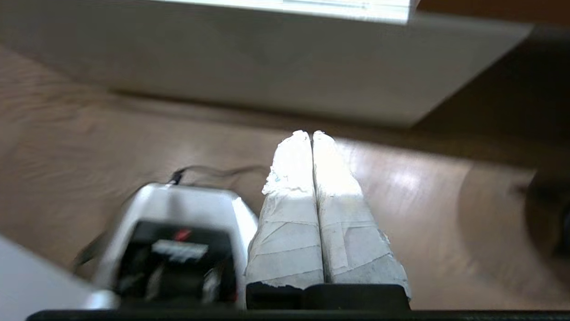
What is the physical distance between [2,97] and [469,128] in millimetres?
1700

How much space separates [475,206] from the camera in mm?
902

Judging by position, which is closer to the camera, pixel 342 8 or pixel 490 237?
pixel 342 8

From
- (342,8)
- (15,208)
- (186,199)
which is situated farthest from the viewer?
(15,208)

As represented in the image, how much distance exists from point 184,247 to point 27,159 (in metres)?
0.809

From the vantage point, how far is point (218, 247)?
0.728 m

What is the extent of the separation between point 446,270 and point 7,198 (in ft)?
4.999

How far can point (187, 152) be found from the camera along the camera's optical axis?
1.028 m

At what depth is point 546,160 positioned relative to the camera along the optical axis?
0.904 m

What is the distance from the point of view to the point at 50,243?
40.23 inches

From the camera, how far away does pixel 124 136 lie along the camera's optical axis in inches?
41.69

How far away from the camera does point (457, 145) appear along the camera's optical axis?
93.4 cm

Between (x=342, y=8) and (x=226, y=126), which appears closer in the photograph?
(x=342, y=8)

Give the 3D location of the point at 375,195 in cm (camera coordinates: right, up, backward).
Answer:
(28.6, -11.0, -93.5)

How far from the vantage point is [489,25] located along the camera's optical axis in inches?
15.84

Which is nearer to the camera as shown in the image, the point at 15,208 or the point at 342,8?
the point at 342,8

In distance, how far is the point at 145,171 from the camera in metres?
1.031

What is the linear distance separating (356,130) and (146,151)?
0.731 meters

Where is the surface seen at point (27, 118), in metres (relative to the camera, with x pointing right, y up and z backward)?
(-0.977, 0.160, -1.106)

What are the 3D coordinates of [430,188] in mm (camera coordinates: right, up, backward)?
(456, -88, -921)

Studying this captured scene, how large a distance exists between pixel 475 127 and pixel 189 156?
94.8cm

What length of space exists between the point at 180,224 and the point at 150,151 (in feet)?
1.338

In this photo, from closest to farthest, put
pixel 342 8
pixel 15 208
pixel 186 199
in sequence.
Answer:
pixel 342 8, pixel 186 199, pixel 15 208
